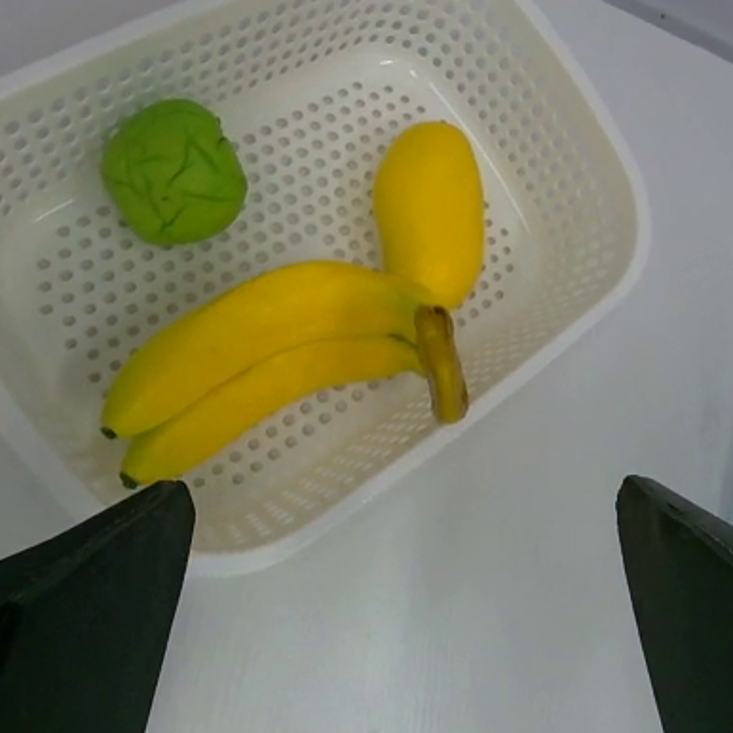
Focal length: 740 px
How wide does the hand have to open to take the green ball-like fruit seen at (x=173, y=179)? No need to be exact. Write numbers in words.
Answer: six centimetres
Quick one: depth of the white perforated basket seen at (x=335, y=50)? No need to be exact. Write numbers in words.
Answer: forty-six centimetres
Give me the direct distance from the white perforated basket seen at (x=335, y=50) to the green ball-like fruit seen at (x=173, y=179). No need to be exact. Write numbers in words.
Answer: seventeen centimetres
